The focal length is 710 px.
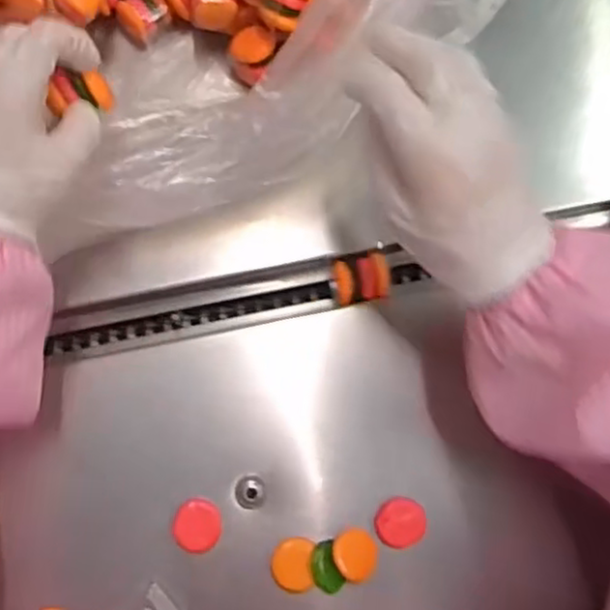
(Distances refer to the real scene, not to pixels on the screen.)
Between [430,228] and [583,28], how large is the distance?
949mm

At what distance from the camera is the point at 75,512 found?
433 millimetres

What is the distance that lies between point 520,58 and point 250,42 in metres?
0.906

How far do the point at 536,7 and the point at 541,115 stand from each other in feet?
0.583

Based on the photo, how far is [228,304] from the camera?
0.482 metres

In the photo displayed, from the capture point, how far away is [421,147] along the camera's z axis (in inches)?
12.35

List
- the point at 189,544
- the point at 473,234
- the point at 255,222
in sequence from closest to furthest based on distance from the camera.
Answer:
the point at 473,234 < the point at 189,544 < the point at 255,222

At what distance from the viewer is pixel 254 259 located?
46.7 cm

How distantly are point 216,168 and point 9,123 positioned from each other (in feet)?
0.413

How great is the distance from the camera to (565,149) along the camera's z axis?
3.989 ft

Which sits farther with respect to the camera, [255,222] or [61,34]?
[255,222]

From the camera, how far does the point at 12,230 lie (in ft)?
1.094

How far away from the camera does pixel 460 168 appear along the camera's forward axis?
1.014ft

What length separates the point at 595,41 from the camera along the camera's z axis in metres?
1.100

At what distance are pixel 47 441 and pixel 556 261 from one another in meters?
0.306

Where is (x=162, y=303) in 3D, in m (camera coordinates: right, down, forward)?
(-0.095, -0.002, 0.468)

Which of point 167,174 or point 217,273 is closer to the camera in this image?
point 167,174

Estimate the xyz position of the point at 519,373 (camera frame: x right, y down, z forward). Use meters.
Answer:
(0.098, 0.031, 0.335)

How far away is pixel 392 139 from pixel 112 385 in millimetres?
240

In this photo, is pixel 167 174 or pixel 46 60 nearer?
pixel 46 60

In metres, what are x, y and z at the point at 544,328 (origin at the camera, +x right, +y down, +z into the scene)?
(0.105, 0.010, 0.319)

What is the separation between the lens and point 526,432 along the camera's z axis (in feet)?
1.133

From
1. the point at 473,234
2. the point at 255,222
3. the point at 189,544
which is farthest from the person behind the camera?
the point at 255,222
